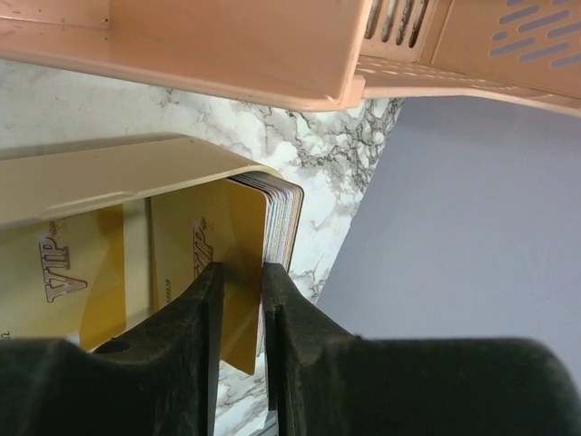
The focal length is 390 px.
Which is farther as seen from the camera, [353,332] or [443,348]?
[353,332]

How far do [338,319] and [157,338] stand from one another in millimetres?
374

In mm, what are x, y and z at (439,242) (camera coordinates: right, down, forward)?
(137, 22, 373)

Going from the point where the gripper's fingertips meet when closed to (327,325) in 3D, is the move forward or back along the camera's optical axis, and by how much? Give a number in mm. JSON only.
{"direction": "back", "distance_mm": 61}

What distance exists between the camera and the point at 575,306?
1.048 feet

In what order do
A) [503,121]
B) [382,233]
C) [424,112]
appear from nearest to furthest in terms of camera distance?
[503,121] < [424,112] < [382,233]

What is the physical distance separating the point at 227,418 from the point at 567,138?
1.173 ft

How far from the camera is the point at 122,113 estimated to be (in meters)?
0.14

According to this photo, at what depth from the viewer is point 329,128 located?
26.6 cm

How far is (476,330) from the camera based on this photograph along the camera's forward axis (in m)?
0.36

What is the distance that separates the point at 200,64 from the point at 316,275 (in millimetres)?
283

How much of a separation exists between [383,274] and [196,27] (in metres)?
0.34

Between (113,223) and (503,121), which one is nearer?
(113,223)

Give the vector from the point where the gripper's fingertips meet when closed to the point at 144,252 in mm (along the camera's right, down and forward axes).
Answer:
(-46, -4, 19)

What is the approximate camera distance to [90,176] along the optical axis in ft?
0.35

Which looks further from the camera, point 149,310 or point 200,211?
point 149,310

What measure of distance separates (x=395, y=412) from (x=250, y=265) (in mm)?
110

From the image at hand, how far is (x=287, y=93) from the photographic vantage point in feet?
0.25

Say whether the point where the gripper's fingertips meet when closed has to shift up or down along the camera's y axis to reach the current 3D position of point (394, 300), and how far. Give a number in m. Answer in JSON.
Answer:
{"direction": "down", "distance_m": 0.062}

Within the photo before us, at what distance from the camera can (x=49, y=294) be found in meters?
0.14

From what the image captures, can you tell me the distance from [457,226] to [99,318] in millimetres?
310

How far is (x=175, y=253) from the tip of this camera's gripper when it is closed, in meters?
0.03

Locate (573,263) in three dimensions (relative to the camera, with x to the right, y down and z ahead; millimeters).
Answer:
(219, 36, 319)

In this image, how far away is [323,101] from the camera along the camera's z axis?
0.255 feet

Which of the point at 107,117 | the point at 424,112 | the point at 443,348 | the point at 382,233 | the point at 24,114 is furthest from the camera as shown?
the point at 382,233

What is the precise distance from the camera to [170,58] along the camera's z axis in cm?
9.1

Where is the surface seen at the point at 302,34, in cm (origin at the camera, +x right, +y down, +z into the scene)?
(0.2, -3.8, 8.1)
